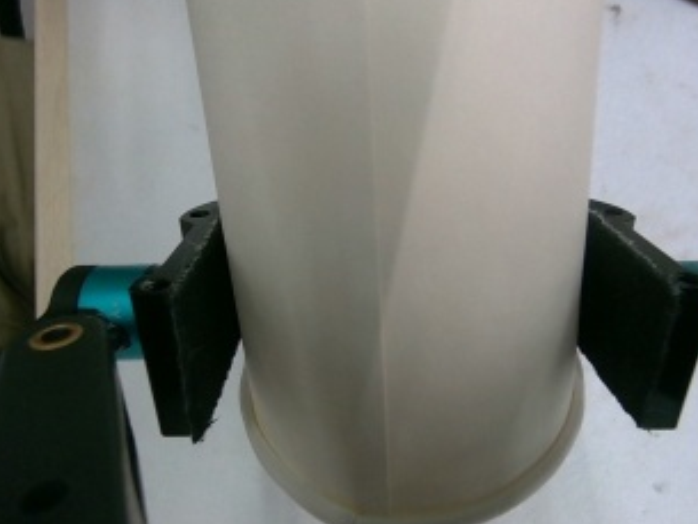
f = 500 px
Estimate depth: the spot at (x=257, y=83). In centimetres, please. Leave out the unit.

6.6

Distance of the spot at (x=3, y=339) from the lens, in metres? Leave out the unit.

0.253

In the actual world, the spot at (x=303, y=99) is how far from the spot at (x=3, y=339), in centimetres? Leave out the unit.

26.0

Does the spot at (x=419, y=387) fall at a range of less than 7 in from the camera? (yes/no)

Yes.

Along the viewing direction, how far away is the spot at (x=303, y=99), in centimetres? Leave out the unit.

6.3

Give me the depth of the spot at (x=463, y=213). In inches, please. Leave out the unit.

2.6

